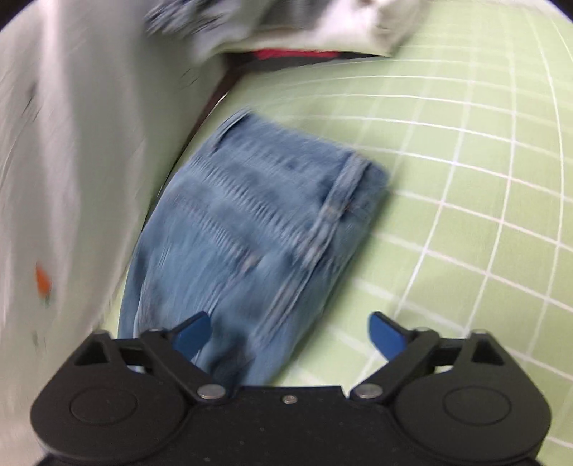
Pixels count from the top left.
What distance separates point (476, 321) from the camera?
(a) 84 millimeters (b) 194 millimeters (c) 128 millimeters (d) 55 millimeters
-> (c)
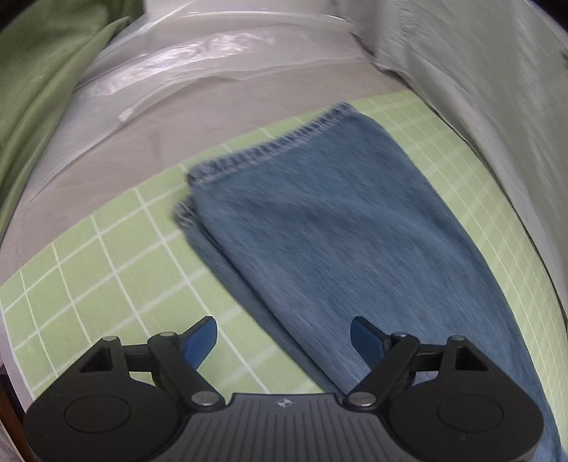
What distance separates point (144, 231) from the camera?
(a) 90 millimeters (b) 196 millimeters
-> (b)
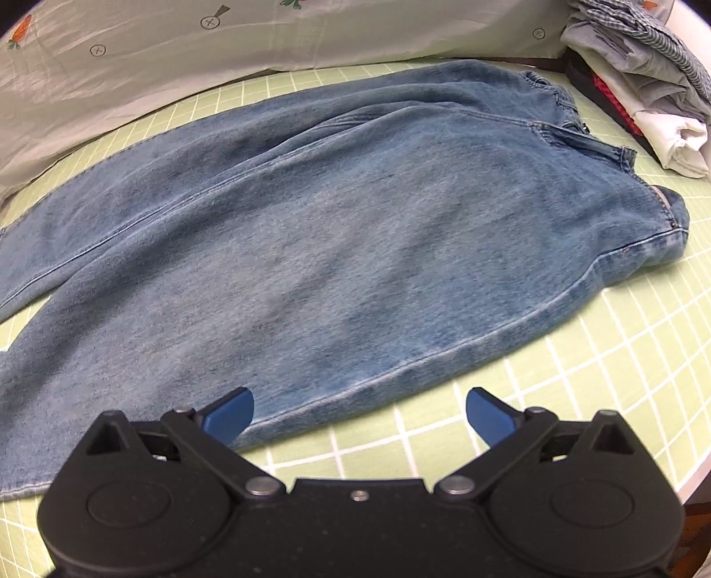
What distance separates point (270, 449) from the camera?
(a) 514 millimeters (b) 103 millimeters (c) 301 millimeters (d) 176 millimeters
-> (d)
